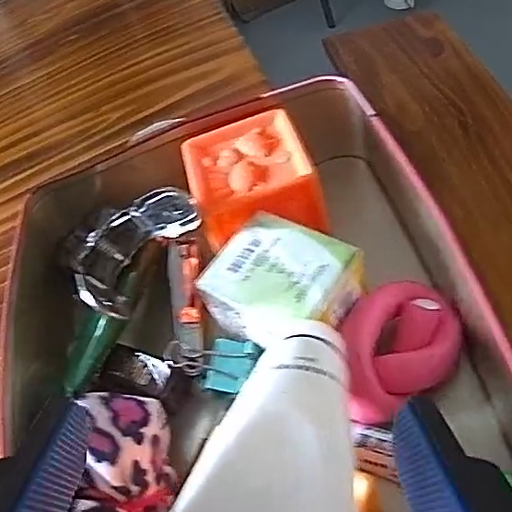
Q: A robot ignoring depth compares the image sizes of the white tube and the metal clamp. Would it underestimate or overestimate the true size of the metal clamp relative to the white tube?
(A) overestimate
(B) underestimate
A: B
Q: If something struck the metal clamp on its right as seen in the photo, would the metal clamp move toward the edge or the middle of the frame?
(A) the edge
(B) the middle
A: A
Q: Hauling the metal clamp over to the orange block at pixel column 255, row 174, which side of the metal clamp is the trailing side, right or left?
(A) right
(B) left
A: B
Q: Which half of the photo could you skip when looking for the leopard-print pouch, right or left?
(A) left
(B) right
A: B
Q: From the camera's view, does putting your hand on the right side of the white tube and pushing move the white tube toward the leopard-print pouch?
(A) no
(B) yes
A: B
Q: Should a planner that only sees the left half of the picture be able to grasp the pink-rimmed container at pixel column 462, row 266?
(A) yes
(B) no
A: B
